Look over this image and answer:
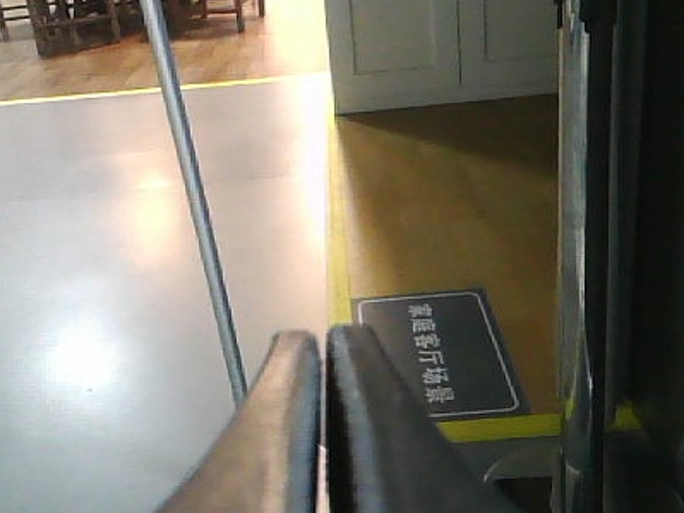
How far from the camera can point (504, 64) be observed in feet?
10.824

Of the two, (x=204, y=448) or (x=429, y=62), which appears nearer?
(x=204, y=448)

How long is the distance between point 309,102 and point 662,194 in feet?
7.967

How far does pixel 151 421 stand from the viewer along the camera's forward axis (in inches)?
67.51

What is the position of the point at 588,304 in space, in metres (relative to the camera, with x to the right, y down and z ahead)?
(0.329, 0.063, 1.160)

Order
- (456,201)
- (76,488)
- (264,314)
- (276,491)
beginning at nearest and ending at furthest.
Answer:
(276,491) → (76,488) → (264,314) → (456,201)

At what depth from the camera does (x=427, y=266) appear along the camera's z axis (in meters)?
2.191

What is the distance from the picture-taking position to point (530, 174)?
2633 millimetres

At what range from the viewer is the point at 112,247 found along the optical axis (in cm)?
248.0

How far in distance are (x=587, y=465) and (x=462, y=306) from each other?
0.741 m

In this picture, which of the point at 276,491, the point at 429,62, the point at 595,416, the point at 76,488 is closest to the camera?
the point at 276,491

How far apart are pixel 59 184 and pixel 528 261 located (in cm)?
171.6

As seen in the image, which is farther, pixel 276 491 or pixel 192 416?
pixel 192 416

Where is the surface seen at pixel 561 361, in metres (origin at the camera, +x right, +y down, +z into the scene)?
(0.317, 0.150, 1.265)

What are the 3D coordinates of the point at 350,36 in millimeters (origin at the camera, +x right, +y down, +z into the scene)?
(32, -852, 3230)

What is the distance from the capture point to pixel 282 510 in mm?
76

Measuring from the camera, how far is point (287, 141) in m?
3.139

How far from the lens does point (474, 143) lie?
9.513 ft

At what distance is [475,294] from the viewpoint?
6.664 ft

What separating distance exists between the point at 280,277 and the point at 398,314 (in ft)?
1.258

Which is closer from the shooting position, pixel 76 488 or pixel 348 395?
pixel 348 395

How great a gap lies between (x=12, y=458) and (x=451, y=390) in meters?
0.855

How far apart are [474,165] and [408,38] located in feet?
2.513
